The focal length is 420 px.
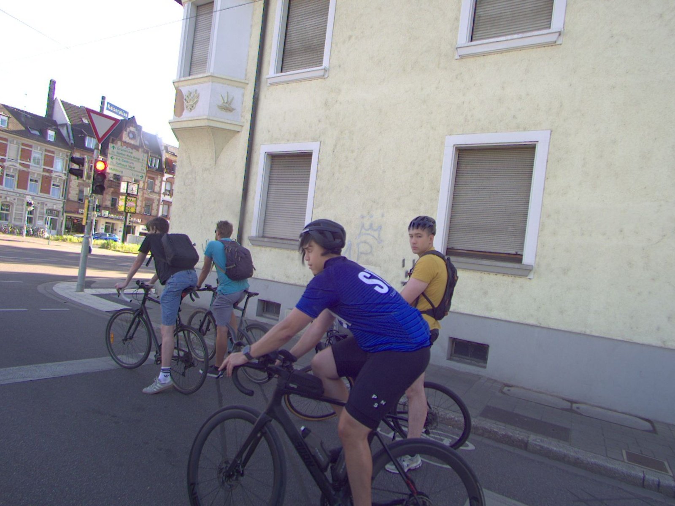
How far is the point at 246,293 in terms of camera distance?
5096 mm

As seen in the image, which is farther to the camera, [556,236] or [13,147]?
[13,147]

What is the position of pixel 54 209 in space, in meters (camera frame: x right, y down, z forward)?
(-36.45, -5.31, 53.25)

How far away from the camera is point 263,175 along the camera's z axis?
887cm

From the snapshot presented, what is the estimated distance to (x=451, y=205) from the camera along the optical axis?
6920 mm

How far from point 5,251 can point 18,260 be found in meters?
4.60

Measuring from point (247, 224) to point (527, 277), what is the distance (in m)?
5.65

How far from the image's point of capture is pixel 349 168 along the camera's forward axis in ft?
25.6

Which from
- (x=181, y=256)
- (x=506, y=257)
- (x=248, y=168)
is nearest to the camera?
(x=181, y=256)

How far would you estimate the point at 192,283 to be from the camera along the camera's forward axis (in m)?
4.37

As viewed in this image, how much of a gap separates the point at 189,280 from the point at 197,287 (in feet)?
0.36

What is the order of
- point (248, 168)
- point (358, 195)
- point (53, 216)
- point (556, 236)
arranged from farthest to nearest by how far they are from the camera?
point (53, 216), point (248, 168), point (358, 195), point (556, 236)

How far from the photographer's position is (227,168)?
31.0 ft

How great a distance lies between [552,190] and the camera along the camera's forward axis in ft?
19.9

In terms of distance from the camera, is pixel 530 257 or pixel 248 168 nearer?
pixel 530 257

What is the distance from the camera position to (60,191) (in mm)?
53833

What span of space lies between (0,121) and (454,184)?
59.5 m

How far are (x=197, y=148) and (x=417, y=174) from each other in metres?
5.49

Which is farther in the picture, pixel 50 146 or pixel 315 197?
pixel 50 146

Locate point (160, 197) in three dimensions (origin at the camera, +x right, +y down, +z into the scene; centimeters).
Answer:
(-2825, -854, 6617)

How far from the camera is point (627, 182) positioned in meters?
5.63

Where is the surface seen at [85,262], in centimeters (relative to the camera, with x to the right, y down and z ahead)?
(-1156, 44, 1895)

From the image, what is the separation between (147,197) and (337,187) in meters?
64.1
